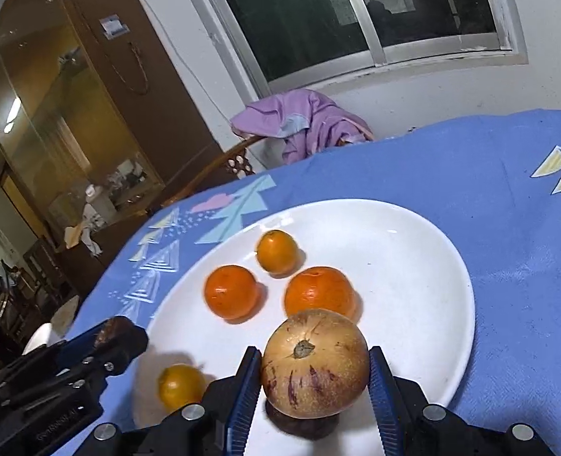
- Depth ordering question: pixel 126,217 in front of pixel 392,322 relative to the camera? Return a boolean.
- False
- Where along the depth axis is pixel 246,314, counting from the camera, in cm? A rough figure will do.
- In this image, the depth of pixel 246,314 is roughly 25 cm.
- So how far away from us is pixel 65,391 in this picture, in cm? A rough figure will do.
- From where the picture was taken, pixel 65,391 is about 10 cm away.
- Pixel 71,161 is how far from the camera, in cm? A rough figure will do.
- Pixel 71,161 sits 146 cm from the camera.
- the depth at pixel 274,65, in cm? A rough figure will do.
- Relative to the camera, pixel 274,65 sits at a depth of 128 cm.
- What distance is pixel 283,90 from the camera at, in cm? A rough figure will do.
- The camera's distance to pixel 283,90 comes out to 133 cm.
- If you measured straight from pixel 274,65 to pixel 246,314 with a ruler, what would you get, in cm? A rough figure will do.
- The distance separating pixel 274,65 and pixel 246,314 is roughly 132 cm.
